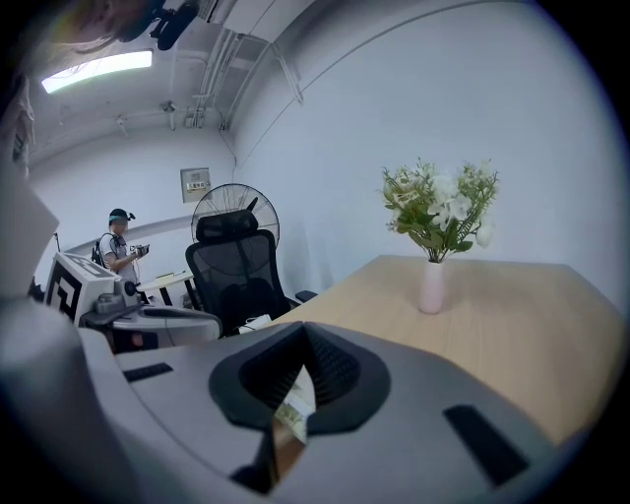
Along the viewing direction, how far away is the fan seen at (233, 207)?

Roughly 1091 millimetres from the viewpoint.

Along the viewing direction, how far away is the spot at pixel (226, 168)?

Roughly 2133 millimetres from the viewpoint.

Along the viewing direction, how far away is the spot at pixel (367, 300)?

Roughly 399 millimetres from the viewpoint.

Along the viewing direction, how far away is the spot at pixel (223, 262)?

Roughly 776 millimetres from the viewpoint.

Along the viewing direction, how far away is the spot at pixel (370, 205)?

Roughly 799 millimetres from the viewpoint.

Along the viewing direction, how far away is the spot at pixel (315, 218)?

Roughly 1160 millimetres from the viewpoint.

